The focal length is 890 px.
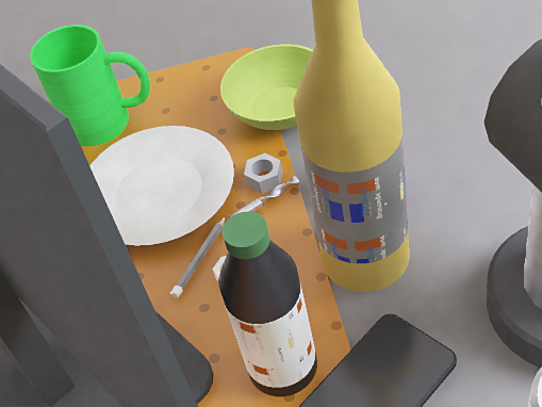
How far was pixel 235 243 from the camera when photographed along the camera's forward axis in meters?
0.579

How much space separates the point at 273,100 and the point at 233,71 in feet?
0.163

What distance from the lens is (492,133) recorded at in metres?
0.592

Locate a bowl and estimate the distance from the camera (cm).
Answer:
[265,85], 92.7 cm

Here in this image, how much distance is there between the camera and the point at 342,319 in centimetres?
73.8

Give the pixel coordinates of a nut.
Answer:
(261, 166)

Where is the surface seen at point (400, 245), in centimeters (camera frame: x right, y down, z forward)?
(10.6, 3.4, 72.7)

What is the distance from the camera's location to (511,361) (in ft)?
2.262

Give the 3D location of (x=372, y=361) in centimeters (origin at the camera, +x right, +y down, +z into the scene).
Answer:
(7.9, 12.4, 69.7)

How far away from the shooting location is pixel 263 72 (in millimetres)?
926

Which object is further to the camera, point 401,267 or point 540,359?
point 401,267

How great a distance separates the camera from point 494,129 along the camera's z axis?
23.05 inches

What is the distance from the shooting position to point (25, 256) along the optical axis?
1.564 feet

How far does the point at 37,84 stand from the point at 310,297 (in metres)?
0.439

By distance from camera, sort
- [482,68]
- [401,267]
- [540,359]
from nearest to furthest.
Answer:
[540,359]
[401,267]
[482,68]

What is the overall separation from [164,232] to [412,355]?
255mm

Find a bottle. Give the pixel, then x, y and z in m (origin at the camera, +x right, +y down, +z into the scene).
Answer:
(266, 308), at (-0.003, 0.071, 0.607)

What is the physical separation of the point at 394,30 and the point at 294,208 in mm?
266

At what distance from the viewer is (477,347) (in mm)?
702
